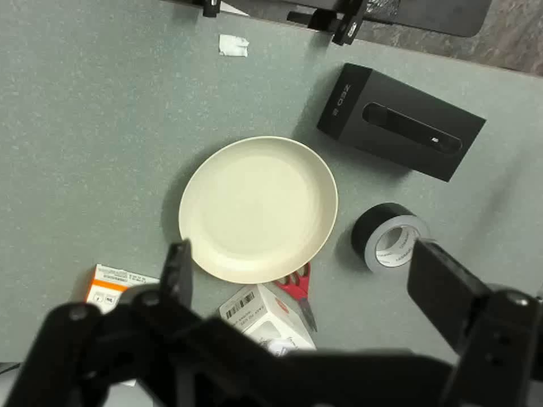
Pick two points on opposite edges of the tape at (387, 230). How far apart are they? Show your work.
Physical span ≈ 11.5 cm
Opposite edges: (368, 266), (406, 208)
Span in pixels = √((406 − 368)² + (266 − 208)²) = 69 px
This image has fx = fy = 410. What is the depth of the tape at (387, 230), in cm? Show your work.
Depth = focal length × physical span ÷ span in pixels = 410 × 11.5 ÷ 69 = 68.3 cm
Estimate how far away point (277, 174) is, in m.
0.653
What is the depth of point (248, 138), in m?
0.597
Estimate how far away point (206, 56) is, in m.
0.565
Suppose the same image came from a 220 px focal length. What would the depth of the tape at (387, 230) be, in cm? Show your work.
Depth = focal length × physical span ÷ span in pixels = 220 × 11.5 ÷ 69 = 36.7 cm
